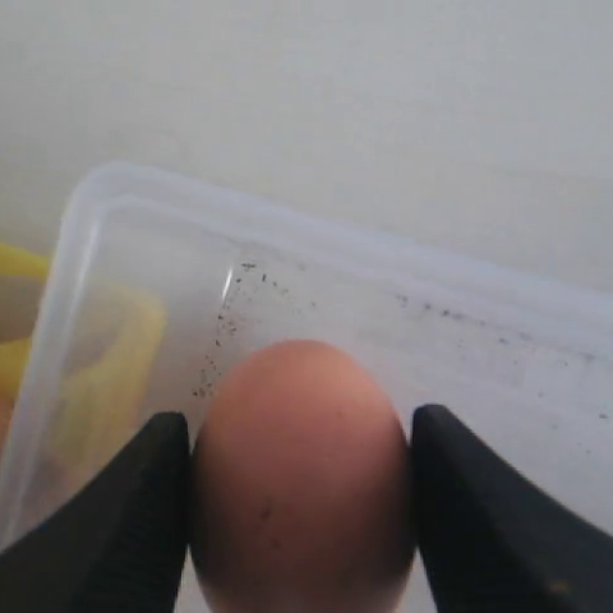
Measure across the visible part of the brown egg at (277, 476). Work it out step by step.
Actual size ≈ 3.5 cm
Edges: (194, 476), (409, 476)
Size in the image = 409 - 194 = 215 px
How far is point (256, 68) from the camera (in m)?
0.160
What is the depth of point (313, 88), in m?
0.156
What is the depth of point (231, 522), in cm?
9.2
